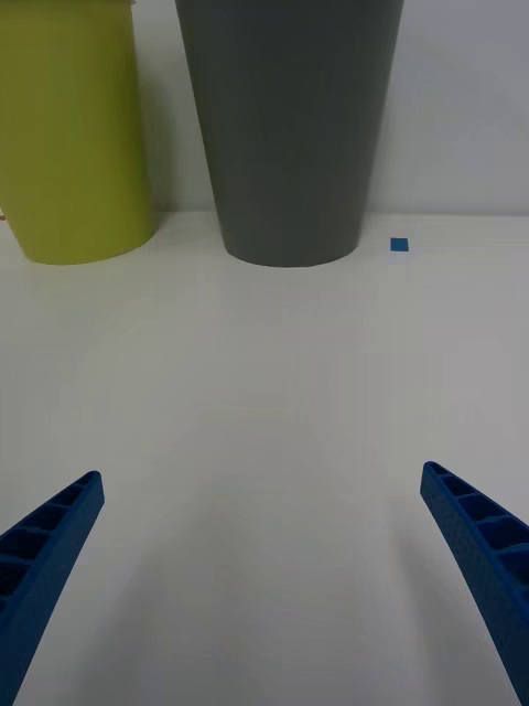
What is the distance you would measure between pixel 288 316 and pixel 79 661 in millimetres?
269

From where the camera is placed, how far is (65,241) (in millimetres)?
459

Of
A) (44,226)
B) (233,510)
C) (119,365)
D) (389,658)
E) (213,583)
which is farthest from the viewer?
(44,226)

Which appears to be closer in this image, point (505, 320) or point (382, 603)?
point (382, 603)

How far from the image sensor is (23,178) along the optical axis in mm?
420

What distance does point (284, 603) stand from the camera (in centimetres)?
17.9

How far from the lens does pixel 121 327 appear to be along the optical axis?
1.200 ft

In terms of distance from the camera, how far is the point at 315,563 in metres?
0.193

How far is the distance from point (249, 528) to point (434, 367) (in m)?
0.175

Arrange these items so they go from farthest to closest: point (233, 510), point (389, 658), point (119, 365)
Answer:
1. point (119, 365)
2. point (233, 510)
3. point (389, 658)

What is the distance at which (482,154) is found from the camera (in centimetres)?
51.6

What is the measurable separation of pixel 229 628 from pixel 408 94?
54.7 centimetres

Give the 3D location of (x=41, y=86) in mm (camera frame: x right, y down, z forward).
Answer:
(-193, -233, 373)

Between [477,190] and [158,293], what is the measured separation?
1.377ft

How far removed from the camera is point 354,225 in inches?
17.76

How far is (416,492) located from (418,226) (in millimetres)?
399

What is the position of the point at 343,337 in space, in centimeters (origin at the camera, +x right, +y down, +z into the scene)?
(6.3, -1.3, 33.9)

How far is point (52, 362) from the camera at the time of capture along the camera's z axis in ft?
1.075

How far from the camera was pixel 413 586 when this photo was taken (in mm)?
183

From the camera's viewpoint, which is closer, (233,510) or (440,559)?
(440,559)

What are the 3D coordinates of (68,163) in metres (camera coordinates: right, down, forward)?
(-0.189, -0.185, 0.417)

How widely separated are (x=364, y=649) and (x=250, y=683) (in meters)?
0.045

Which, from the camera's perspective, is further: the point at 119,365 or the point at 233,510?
the point at 119,365
